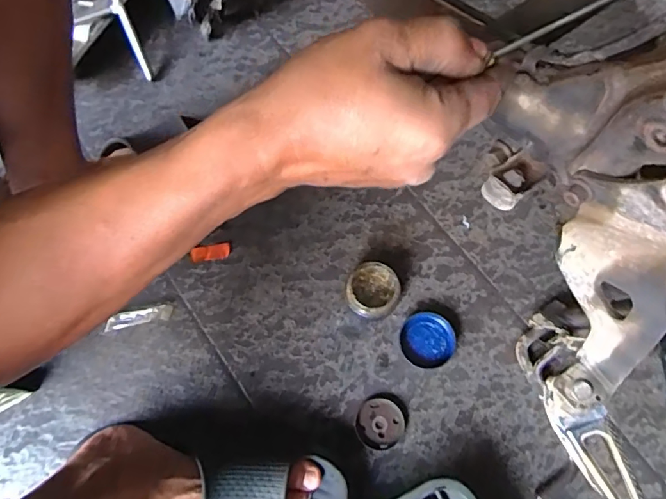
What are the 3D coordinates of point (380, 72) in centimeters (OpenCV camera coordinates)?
(2.1, -7.8, 21.1)

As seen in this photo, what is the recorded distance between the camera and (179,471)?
42.4 centimetres

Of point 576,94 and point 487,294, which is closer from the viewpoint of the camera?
point 576,94

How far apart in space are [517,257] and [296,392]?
0.979ft

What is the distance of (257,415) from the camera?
0.501 meters

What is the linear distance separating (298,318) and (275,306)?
3.0 centimetres

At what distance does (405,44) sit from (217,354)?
0.416m

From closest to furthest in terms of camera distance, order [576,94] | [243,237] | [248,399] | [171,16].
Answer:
[576,94], [248,399], [243,237], [171,16]

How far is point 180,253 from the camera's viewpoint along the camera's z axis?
0.826 ft

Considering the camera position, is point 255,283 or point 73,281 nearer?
point 73,281

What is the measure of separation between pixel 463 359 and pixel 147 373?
34.8 cm

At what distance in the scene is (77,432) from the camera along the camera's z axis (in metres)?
0.508

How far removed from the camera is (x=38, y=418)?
513 millimetres

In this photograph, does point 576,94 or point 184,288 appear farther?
point 184,288

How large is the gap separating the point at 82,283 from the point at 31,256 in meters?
0.024

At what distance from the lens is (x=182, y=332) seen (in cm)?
54.2

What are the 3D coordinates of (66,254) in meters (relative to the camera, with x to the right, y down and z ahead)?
(-0.123, 0.002, 0.223)

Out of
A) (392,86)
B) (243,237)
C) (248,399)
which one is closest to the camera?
(392,86)

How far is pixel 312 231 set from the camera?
0.581 m

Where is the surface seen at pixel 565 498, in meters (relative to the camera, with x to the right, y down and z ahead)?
(0.236, 0.253, 0.490)

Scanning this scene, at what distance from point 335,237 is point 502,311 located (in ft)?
0.691

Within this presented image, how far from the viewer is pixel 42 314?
22.5 centimetres

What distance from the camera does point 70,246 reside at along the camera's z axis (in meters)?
0.223
